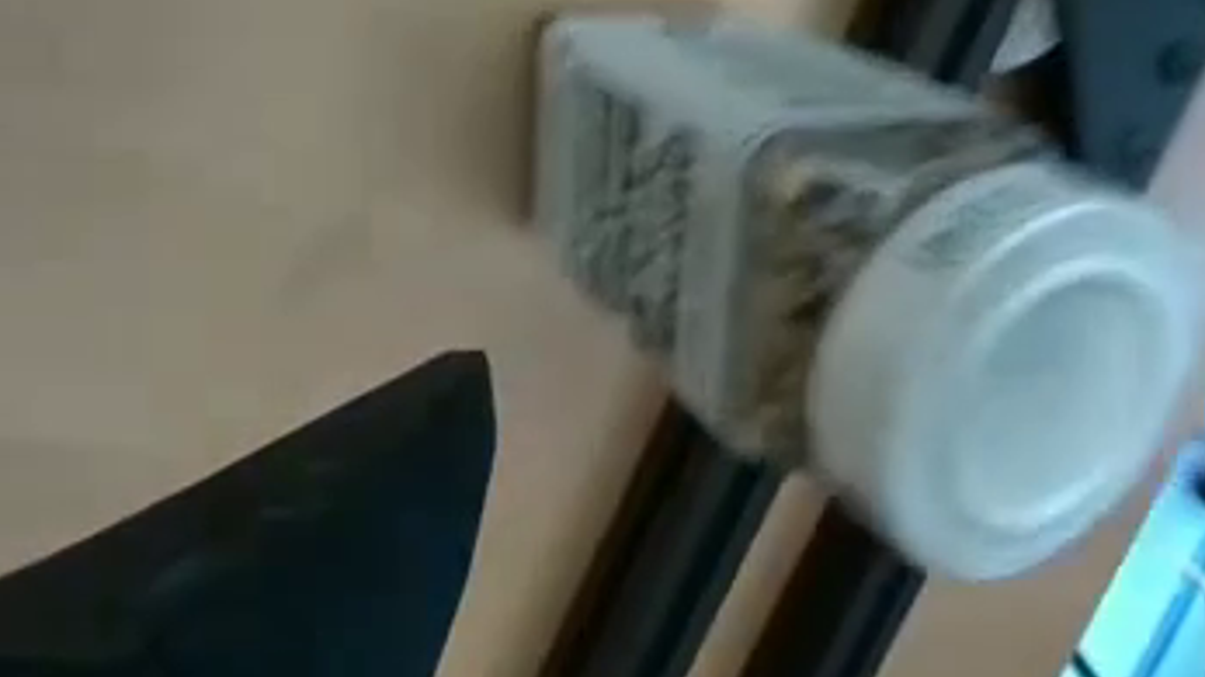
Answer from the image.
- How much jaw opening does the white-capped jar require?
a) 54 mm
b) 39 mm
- a) 54 mm
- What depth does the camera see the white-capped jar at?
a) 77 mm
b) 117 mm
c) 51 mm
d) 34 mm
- b) 117 mm
